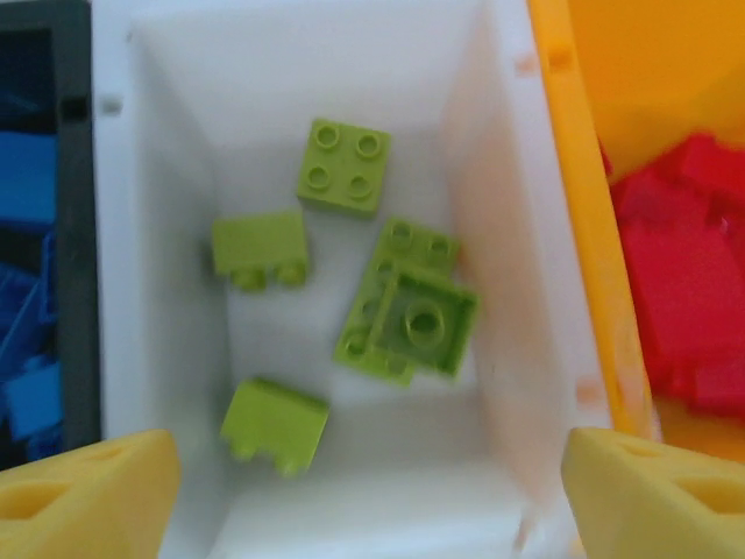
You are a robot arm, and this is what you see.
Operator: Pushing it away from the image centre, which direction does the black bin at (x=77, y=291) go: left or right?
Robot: left
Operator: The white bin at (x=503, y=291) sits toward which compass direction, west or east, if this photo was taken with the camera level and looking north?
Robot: east
